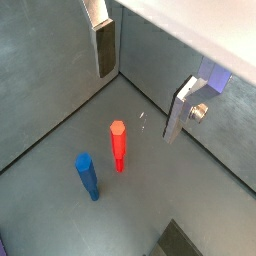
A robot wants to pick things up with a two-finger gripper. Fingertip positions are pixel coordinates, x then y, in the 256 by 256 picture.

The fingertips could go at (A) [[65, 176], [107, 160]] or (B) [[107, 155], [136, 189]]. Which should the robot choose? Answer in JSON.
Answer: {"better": "A", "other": "misses"}

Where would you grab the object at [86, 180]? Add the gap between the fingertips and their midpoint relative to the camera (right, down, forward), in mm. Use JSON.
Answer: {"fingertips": [[73, 183], [101, 166]], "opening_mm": 43, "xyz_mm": [-55, 51, 232]}

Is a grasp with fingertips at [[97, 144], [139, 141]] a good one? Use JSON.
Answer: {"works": true}

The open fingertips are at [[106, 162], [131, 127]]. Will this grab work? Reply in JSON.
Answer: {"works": true}

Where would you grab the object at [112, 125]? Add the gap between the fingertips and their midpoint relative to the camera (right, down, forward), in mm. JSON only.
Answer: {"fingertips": [[104, 144], [131, 141]], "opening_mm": 44, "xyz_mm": [-11, 17, 257]}

